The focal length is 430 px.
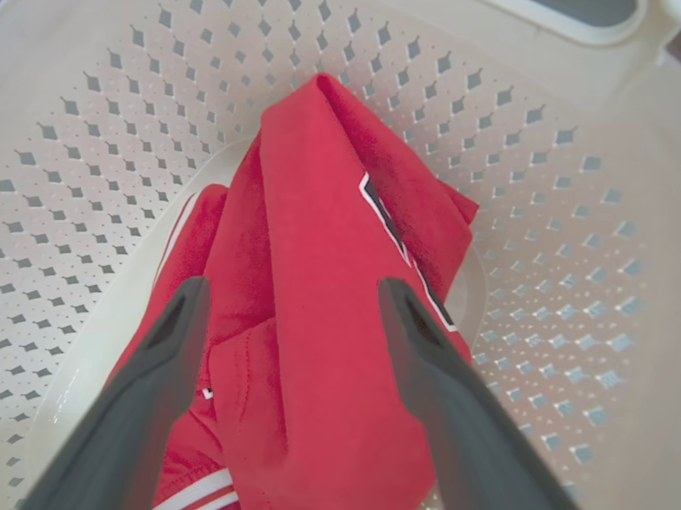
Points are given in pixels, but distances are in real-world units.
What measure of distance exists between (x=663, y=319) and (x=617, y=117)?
65 mm

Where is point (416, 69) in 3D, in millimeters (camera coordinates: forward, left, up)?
(178, -31, 77)

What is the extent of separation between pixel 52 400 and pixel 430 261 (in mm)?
246

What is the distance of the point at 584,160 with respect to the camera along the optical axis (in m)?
0.157

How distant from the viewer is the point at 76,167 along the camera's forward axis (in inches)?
7.75

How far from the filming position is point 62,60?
158 millimetres

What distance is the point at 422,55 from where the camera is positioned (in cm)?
17.1

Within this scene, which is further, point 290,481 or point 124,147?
point 124,147

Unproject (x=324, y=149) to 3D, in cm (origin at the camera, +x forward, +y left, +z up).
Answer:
(17.5, 0.7, 4.4)

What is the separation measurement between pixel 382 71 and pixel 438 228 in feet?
0.242

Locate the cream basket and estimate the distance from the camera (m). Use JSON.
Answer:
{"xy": [8, 189], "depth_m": 0.170}

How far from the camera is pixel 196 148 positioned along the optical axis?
255 mm

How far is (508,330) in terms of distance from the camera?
0.647 ft

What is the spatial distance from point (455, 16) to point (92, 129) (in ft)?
0.546

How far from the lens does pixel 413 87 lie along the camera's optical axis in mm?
187

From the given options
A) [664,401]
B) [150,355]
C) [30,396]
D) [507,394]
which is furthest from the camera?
[30,396]

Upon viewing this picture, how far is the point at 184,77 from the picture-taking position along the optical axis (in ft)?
0.682
